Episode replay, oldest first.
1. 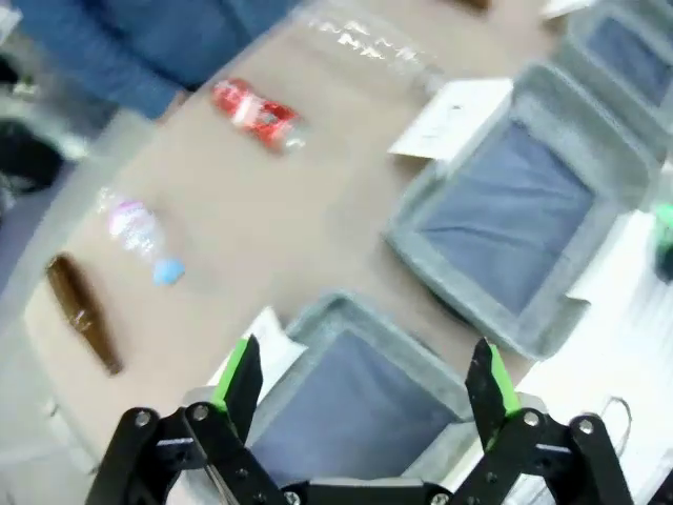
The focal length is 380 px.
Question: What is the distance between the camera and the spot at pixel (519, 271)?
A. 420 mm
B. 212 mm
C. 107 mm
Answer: A

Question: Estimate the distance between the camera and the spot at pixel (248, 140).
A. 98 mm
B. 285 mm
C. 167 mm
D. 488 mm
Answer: D

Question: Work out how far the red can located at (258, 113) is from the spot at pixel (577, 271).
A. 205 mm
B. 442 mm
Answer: B

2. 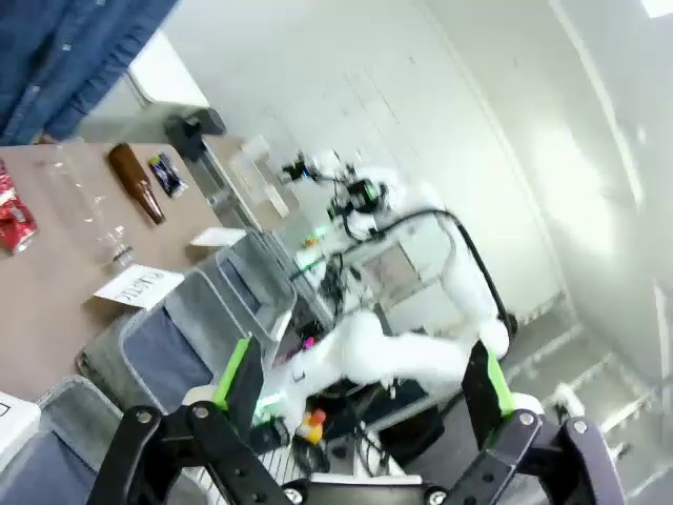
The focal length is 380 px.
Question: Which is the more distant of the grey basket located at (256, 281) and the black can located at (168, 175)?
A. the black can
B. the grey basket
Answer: B

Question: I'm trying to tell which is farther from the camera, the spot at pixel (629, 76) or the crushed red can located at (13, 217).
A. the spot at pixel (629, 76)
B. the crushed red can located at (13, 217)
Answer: A

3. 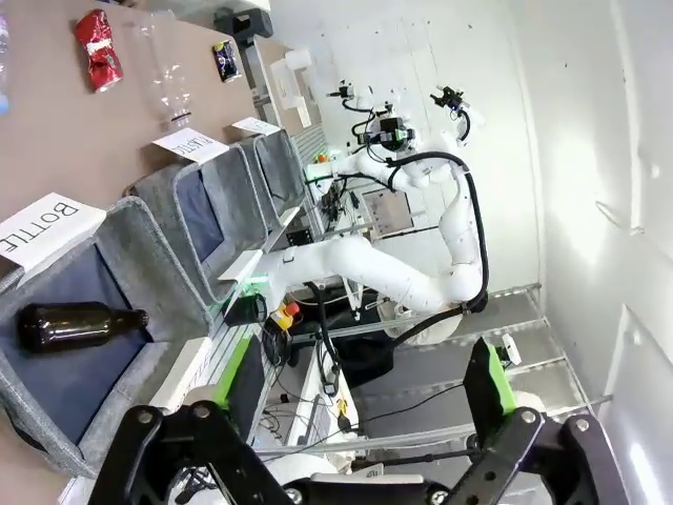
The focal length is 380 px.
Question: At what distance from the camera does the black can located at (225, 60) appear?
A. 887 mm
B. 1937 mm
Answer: A

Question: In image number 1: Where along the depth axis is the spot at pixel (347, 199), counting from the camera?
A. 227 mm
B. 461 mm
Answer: B

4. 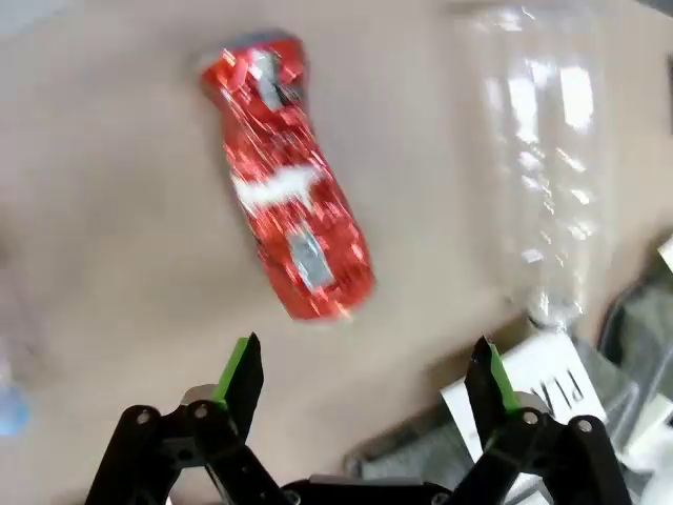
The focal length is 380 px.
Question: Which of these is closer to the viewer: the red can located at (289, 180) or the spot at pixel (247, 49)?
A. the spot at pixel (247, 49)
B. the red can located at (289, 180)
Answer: A

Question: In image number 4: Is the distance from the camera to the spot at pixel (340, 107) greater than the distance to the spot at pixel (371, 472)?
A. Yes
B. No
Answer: B

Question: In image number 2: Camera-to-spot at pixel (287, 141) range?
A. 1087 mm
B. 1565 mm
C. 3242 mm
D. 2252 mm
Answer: C

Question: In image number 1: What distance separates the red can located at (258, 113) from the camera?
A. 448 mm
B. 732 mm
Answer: A

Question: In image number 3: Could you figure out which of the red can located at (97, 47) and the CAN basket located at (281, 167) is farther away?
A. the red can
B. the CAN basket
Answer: B

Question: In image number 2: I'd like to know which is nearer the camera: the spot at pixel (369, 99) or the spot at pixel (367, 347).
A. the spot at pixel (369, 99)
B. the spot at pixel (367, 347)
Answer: B

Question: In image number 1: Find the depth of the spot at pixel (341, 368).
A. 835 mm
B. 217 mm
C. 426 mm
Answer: C

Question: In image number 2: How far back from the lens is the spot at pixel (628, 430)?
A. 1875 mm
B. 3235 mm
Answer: A

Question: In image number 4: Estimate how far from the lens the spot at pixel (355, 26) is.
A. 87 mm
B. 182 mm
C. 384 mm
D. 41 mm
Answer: B

